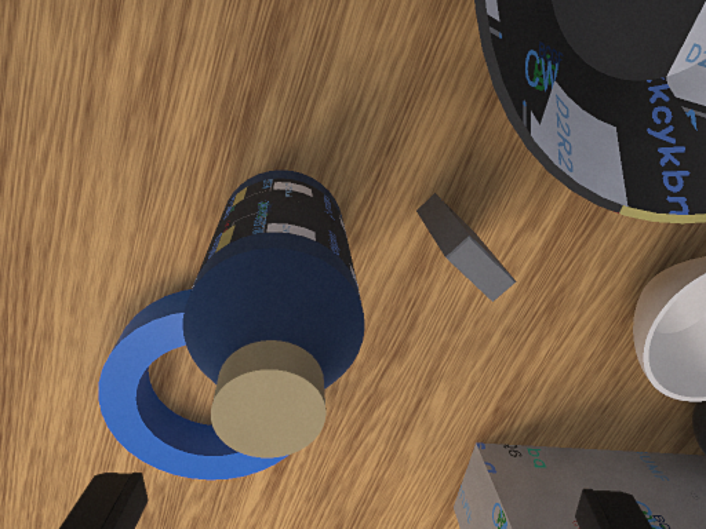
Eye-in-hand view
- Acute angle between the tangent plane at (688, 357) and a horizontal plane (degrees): 58
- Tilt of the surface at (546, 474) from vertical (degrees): 0
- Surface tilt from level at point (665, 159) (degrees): 50
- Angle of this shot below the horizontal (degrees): 64
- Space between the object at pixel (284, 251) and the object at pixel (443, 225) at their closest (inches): 1.5
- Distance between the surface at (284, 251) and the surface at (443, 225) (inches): 3.6
